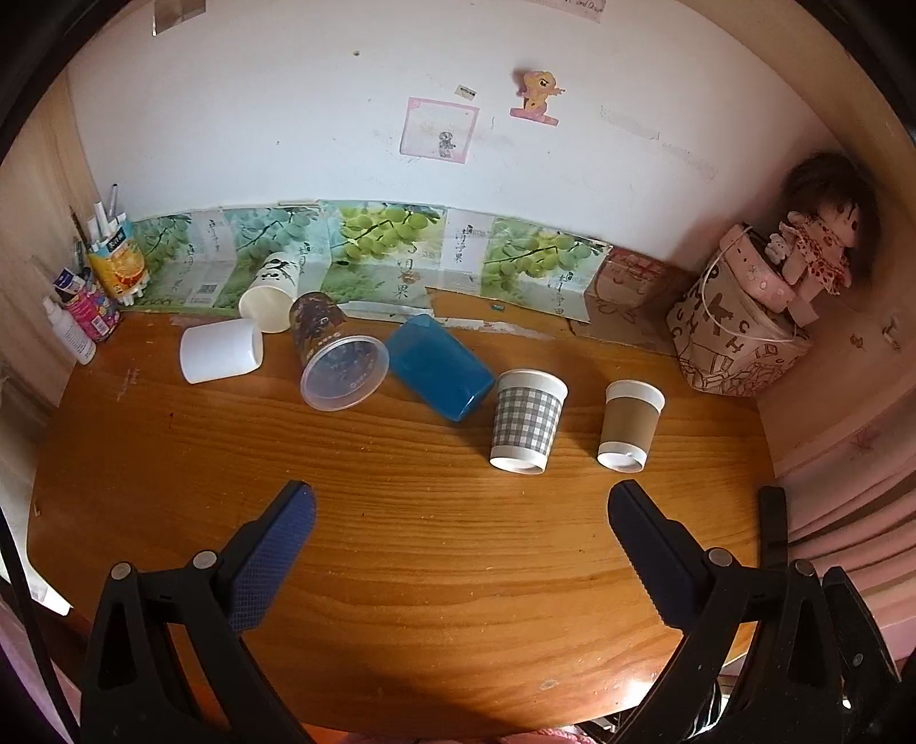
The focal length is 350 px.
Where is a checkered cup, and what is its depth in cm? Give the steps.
Position in the image: (529, 399)
Endpoints: (495, 412), (556, 430)
Size in pixels = sqrt((556 - 495)^2 + (430 - 412)^2) = 64 px
Actual size ≈ 6.0 cm
Distance from the camera = focal length * actual size / size in pixels = 350 * 6.0 / 64 = 32.8 cm
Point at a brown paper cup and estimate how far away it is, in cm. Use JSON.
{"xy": [634, 404], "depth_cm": 34.1}
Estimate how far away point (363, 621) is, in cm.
25.0
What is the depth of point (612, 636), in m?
0.264
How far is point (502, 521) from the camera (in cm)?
31.9
